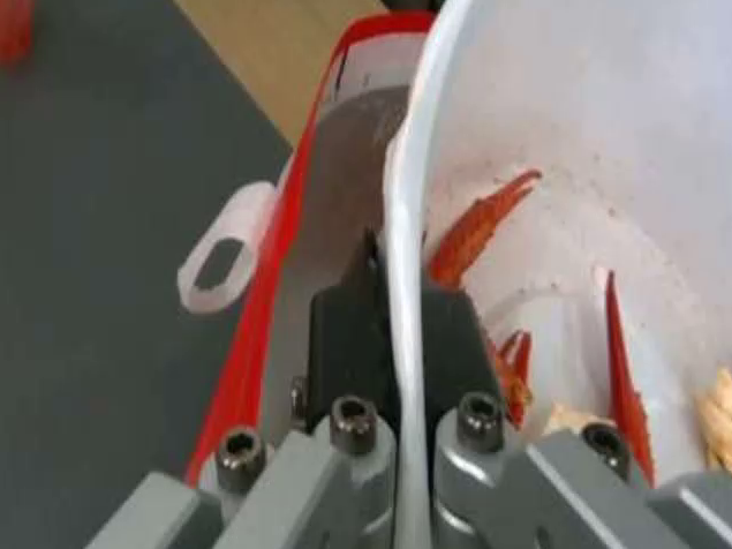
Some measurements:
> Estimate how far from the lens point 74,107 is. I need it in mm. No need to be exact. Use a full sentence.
In camera coordinates, point 74,107 has a depth of 483 mm.
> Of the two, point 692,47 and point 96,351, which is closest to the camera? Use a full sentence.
Comparing point 692,47 with point 96,351, the nearer to the camera is point 692,47.
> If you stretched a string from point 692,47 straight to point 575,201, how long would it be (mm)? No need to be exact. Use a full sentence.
Measured in 3D, the distance from point 692,47 to point 575,201 is 55 mm.
